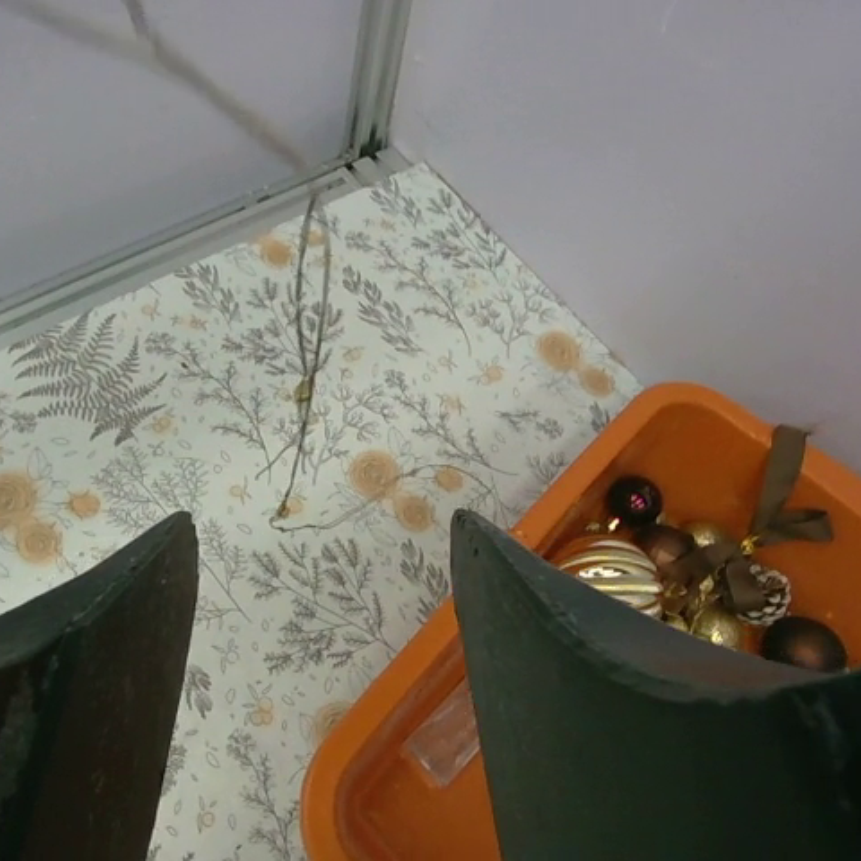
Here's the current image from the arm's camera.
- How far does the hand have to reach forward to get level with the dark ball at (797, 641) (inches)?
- 4 inches in the pointing direction.
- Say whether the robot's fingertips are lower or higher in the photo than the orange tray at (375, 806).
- The robot's fingertips are higher in the photo.
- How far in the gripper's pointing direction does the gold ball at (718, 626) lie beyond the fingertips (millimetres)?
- About 115 millimetres, forward only.
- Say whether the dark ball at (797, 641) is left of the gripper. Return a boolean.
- false
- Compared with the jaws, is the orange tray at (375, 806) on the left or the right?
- The answer is right.
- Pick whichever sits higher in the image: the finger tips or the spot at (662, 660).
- In the image, the finger tips appear higher than the spot at (662, 660).
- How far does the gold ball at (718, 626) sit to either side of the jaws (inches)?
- Close to 10 inches right.
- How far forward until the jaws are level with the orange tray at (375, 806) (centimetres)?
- That'd be 2 centimetres.
